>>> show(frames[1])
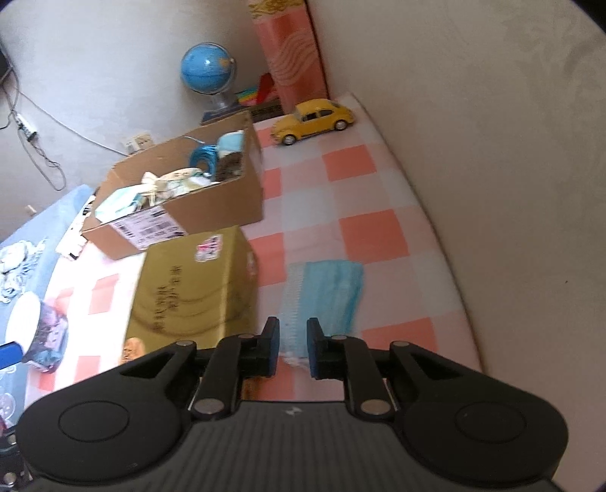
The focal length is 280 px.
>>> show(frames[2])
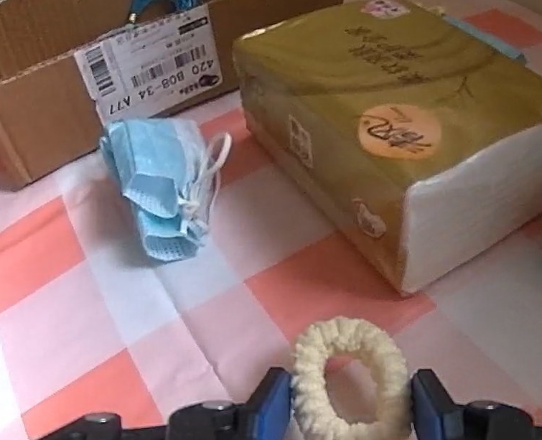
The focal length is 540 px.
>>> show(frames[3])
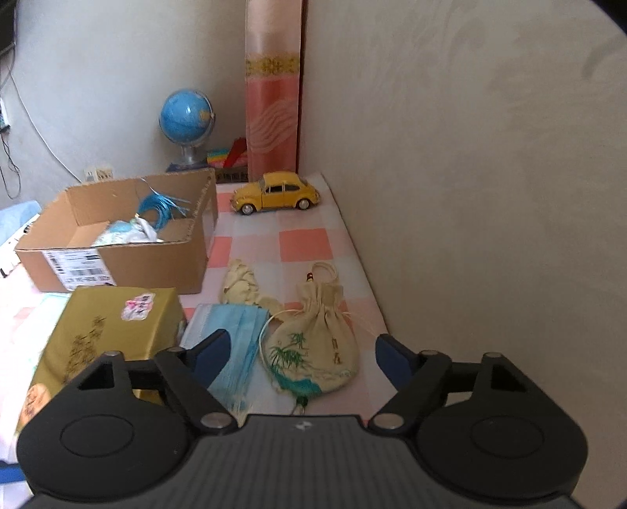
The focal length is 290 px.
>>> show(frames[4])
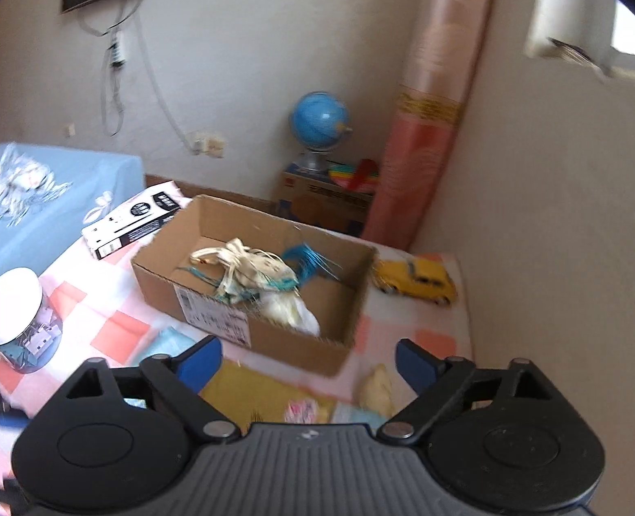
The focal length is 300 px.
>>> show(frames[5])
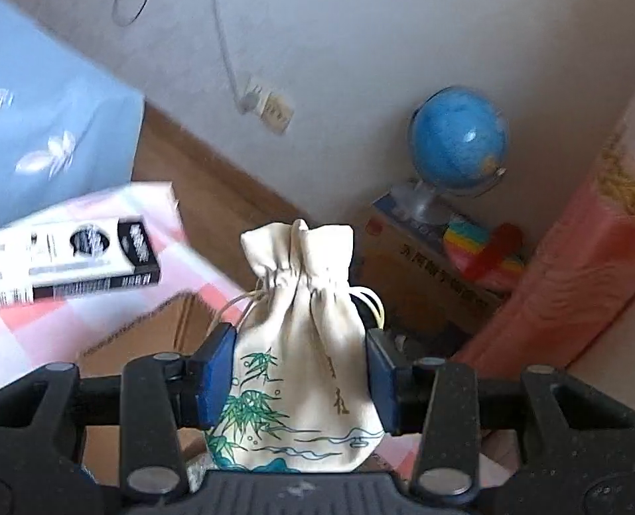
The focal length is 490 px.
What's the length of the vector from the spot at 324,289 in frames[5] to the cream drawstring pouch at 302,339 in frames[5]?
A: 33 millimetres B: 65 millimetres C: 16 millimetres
C
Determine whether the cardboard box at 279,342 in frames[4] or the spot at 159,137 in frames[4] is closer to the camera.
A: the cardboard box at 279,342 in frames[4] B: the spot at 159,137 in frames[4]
A
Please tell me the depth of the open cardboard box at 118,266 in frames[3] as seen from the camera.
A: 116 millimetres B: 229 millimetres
B
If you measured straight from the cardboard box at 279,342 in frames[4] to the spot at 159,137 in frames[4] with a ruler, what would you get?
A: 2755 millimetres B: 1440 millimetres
B
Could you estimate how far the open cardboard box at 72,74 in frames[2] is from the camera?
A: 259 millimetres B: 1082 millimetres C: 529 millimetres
A
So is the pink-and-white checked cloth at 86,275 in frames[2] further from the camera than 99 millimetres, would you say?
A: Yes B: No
A
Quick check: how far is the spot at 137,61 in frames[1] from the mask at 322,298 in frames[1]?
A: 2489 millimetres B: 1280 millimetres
B
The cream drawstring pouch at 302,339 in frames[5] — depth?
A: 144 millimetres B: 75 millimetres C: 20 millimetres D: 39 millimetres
A
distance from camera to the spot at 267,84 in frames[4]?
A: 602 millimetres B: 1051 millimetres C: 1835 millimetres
B
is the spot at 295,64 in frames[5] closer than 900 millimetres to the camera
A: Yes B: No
B
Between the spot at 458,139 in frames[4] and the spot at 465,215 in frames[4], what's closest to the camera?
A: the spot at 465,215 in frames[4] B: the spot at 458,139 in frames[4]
A
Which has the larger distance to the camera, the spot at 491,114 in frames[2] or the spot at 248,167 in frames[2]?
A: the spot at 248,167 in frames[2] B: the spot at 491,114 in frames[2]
A
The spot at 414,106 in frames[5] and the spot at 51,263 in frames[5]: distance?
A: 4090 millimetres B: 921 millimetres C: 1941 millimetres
B
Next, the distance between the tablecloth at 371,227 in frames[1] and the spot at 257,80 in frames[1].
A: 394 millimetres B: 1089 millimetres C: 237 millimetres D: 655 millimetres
B
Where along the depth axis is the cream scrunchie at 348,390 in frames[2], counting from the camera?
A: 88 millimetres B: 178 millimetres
B
